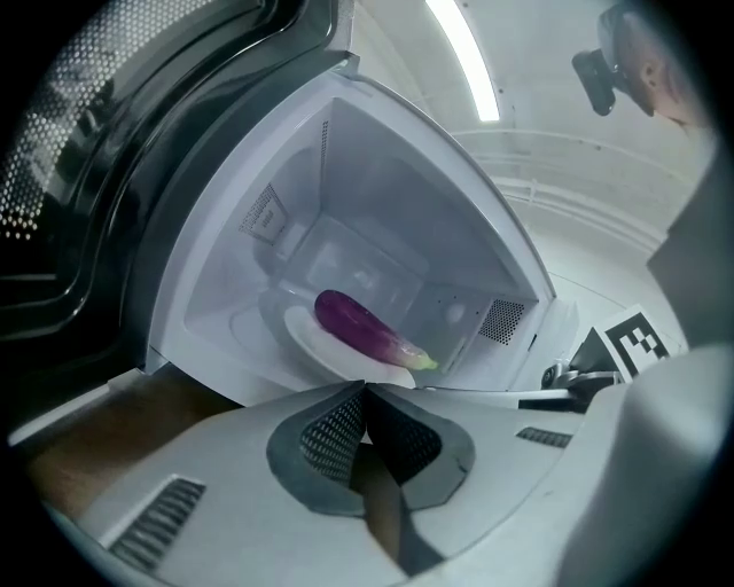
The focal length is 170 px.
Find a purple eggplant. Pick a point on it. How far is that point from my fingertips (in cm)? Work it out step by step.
Where the fingertips would meet: pixel (379, 372), depth ~ 11.0 cm
Purple eggplant: pixel (342, 317), depth ~ 19.3 cm
Forward = object depth - fingertip depth = 19.3 - 11.0 = 8.3 cm
Right of the fingertips ~ -3.6 cm
Down from the fingertips ~ -2.6 cm
Total distance = sqrt(forward**2 + right**2 + down**2) = sqrt(8.3**2 + (-3.6)**2 + (-2.6)**2) = 9.4 cm
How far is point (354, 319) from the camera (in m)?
0.193
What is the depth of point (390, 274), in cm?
37.8
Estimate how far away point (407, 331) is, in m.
0.351
